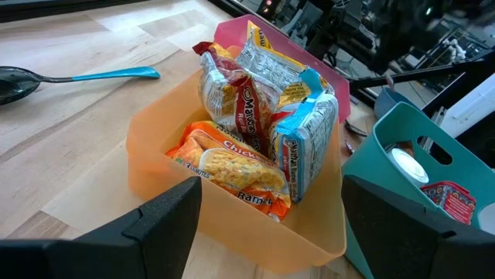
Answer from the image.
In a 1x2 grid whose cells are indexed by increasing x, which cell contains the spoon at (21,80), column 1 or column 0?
Column 0.
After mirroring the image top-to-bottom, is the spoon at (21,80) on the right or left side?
Left.
